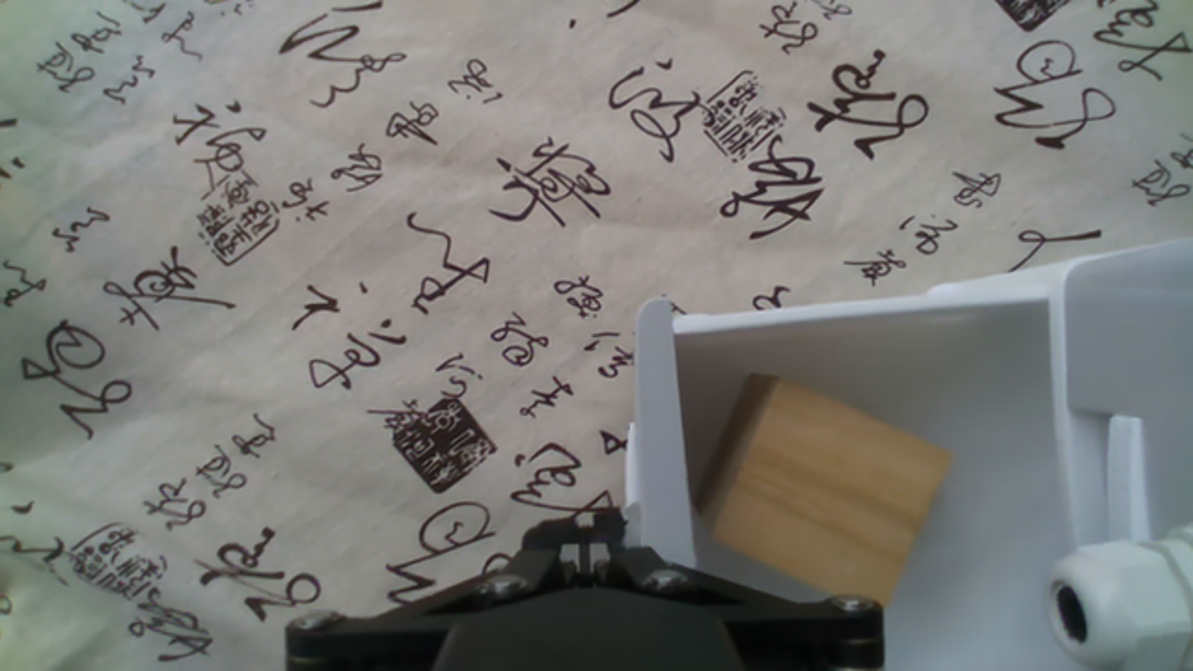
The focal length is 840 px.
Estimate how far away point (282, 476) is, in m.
0.329
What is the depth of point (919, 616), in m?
0.333
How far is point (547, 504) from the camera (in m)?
0.333
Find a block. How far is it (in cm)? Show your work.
Position in the image: (817, 487)
Endpoints: (783, 568), (854, 408)
Size in pixels = √((854 - 783)² + (568 - 408)²) = 175 px
Physical size ≈ 5.8 cm
Depth = focal length × physical size / size in pixels = 840 × 5.8 / 175 = 27.8 cm
